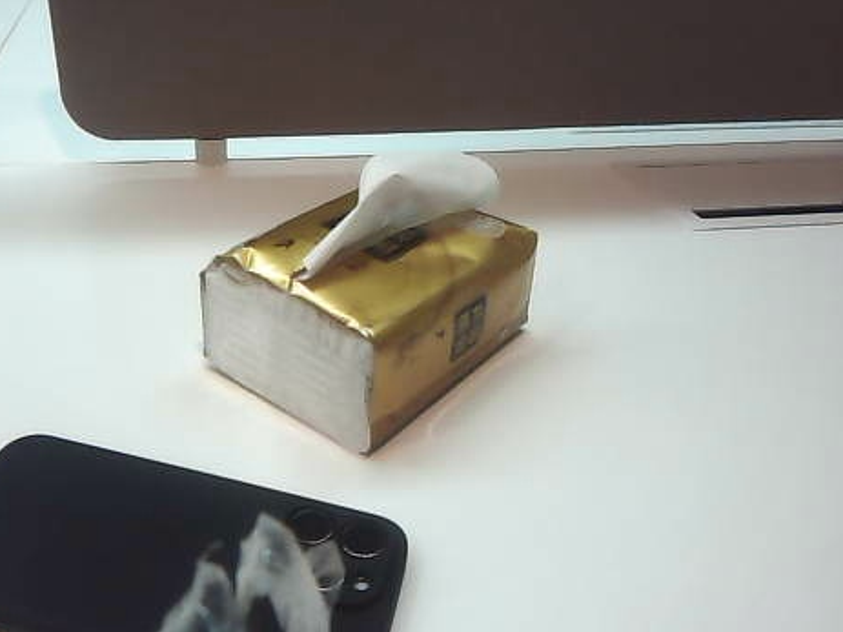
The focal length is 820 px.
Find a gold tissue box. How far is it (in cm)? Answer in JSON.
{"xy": [372, 316], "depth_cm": 32.2}
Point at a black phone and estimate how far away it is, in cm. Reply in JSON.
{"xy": [111, 558], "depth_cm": 27.8}
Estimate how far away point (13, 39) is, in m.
0.895
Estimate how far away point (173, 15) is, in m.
0.549
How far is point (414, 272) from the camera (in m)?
0.352
